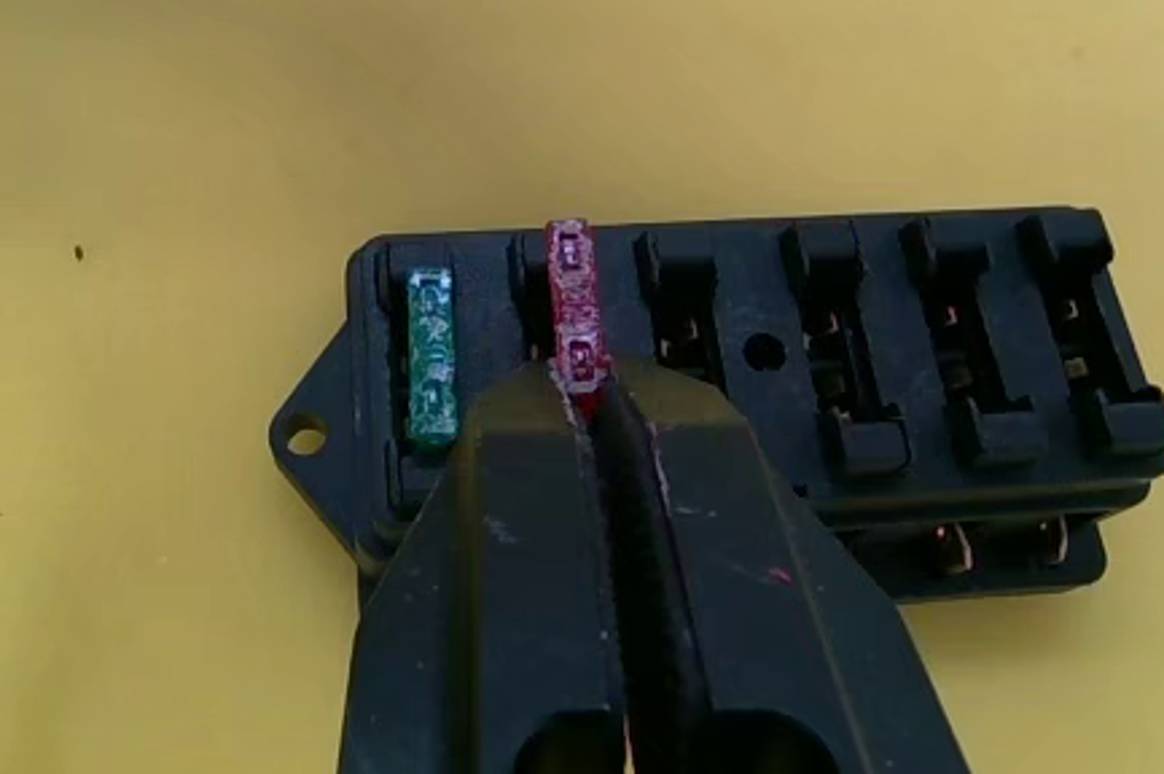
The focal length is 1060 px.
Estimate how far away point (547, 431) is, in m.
0.078
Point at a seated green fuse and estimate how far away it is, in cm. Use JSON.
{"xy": [428, 350], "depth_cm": 12.1}
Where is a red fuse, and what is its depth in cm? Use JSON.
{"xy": [571, 299], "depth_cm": 10.8}
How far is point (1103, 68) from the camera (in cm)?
17.2
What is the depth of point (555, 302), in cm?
10.8
